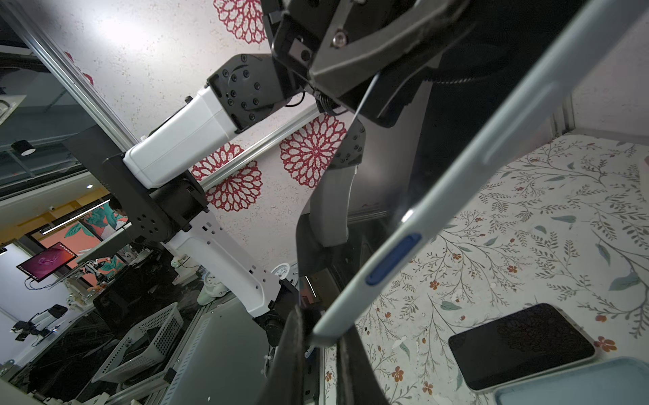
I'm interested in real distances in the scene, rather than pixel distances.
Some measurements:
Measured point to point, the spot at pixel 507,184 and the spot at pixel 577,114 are 261 mm apart.
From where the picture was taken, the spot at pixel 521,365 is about 287 mm away.
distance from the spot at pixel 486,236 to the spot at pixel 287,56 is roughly 509 mm
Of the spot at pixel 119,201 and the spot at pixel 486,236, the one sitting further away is the spot at pixel 486,236.
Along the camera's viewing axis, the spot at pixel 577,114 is 569 mm out.
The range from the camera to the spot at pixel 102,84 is 589 mm.
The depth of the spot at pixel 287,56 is 136 mm.
